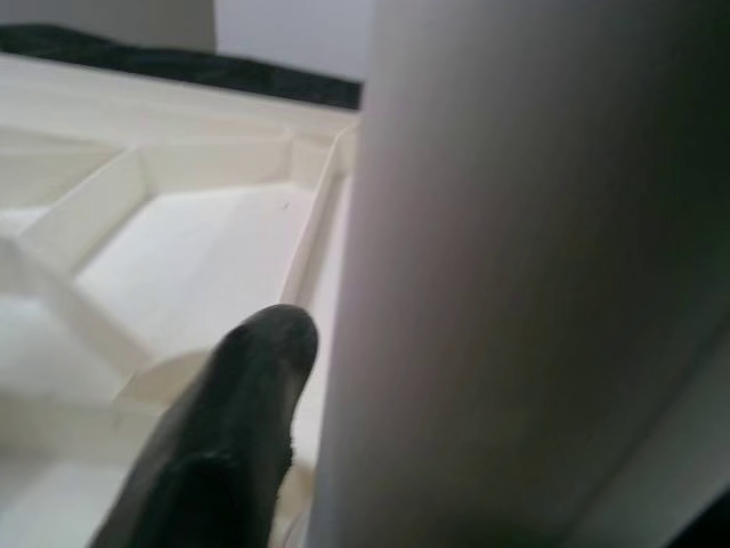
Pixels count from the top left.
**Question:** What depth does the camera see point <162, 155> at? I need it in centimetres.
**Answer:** about 29.4 centimetres

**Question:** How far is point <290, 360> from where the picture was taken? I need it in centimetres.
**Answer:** about 8.1 centimetres

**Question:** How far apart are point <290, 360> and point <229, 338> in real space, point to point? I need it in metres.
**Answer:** about 0.011 metres

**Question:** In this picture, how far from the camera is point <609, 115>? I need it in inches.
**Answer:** about 1.8 inches

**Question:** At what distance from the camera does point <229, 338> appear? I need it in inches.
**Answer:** about 3.1 inches

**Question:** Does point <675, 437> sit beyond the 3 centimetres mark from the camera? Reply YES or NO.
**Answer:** YES

